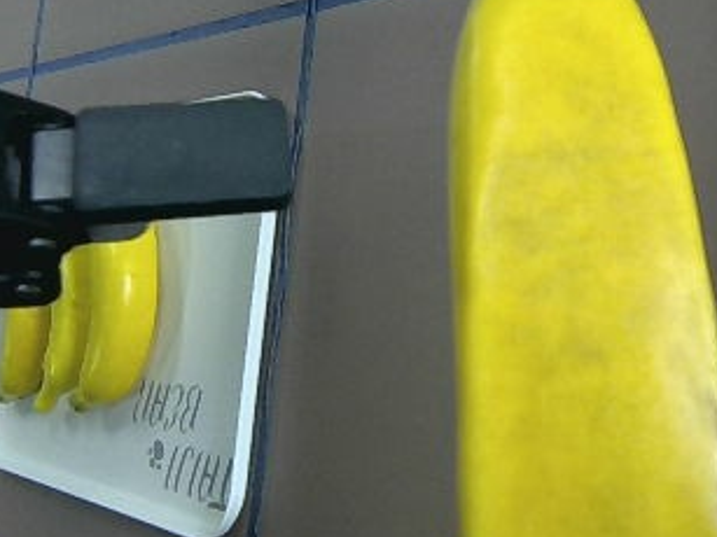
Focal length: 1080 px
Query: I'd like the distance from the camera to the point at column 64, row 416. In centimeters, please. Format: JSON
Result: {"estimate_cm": 83.5}
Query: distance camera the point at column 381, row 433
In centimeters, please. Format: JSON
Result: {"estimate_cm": 56.1}
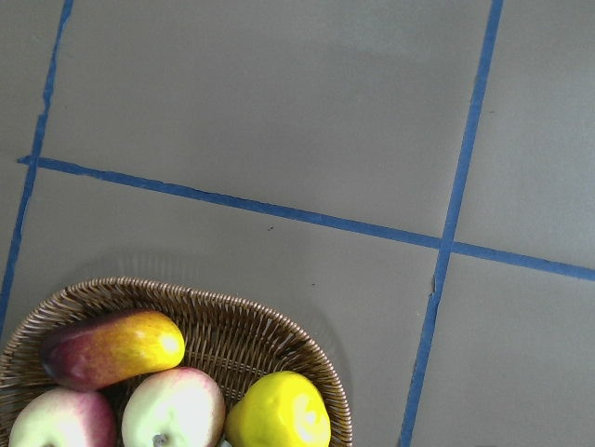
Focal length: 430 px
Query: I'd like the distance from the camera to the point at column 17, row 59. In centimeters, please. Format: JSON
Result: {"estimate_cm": 42.2}
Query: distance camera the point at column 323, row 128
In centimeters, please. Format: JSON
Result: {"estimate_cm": 39.7}
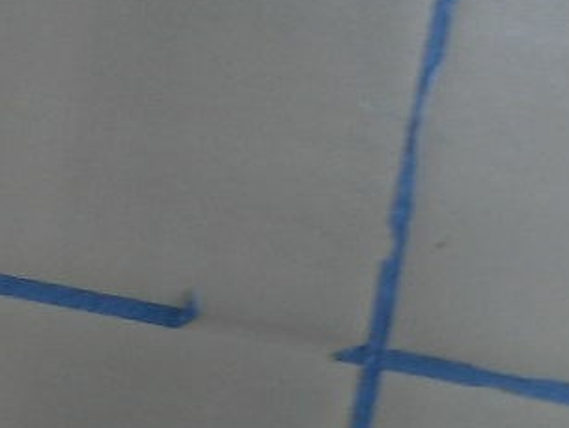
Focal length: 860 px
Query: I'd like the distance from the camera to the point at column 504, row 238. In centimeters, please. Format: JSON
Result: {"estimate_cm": 41.2}
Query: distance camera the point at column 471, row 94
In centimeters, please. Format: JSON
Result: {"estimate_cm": 42.6}
